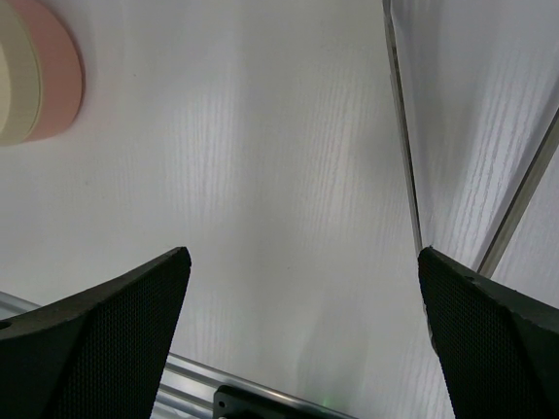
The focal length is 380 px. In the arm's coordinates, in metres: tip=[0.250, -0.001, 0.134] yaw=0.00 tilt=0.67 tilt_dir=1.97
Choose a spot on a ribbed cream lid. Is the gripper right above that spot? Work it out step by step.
Ribbed cream lid: at (20, 78)
Where the gripper would land: (357, 187)
Offset right in the image ≈ -0.223 m
Offset up in the image ≈ 0.072 m
Image right, in the arm's axes = (cos(yaw), sin(yaw)) = (cos(0.00), sin(0.00)) = (1.000, 0.000)
Image up, in the arm's axes = (-sin(yaw), cos(yaw)) = (0.000, 1.000)
Move = offset right * image right + offset up * image up = -0.223 * (1.000, 0.000) + 0.072 * (0.000, 1.000) = (-0.223, 0.072) m
Target = tip + move = (0.250, -0.001) + (-0.223, 0.072) = (0.027, 0.071) m
Distance to move = sqrt((-0.223)^2 + 0.072^2) = 0.234 m
Lined up (within 0.02 m)? 0.234 >= 0.02, so no
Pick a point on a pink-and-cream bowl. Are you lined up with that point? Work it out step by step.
Pink-and-cream bowl: at (40, 62)
Where the gripper would land: (357, 187)
Offset right in the image ≈ -0.221 m
Offset up in the image ≈ 0.083 m
Image right, in the arm's axes = (cos(yaw), sin(yaw)) = (cos(0.00), sin(0.00)) = (1.000, 0.000)
Image up, in the arm's axes = (-sin(yaw), cos(yaw)) = (0.000, 1.000)
Move = offset right * image right + offset up * image up = -0.221 * (1.000, 0.000) + 0.083 * (0.000, 1.000) = (-0.221, 0.083) m
Target = tip + move = (0.250, -0.001) + (-0.221, 0.083) = (0.029, 0.082) m
Distance to move = sqrt((-0.221)^2 + 0.083^2) = 0.236 m
Lined up (within 0.02 m)? 0.236 >= 0.02, so no
